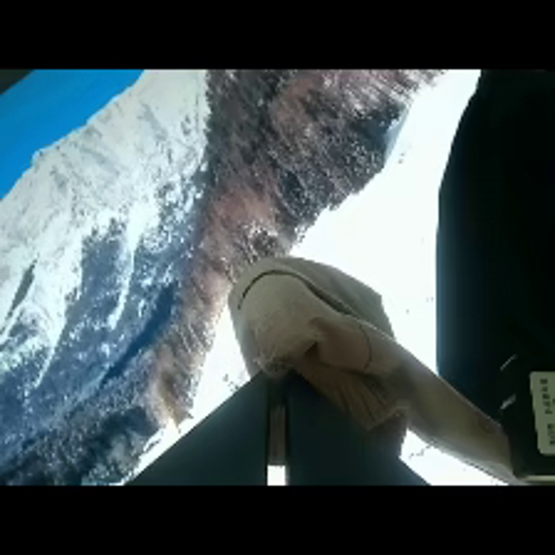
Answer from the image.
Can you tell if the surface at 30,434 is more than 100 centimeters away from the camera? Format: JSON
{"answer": false}
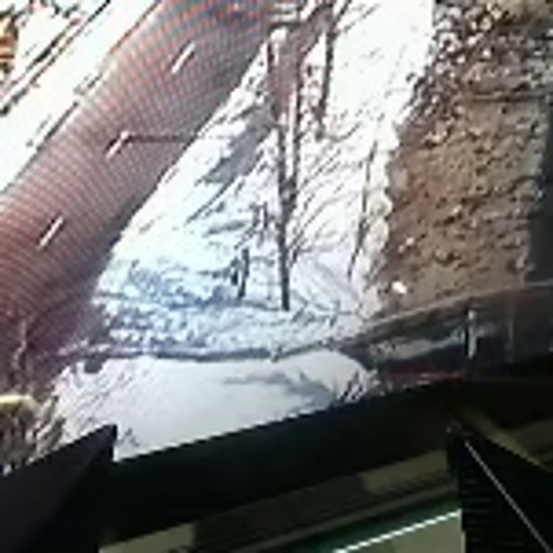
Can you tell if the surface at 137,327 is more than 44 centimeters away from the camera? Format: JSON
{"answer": false}
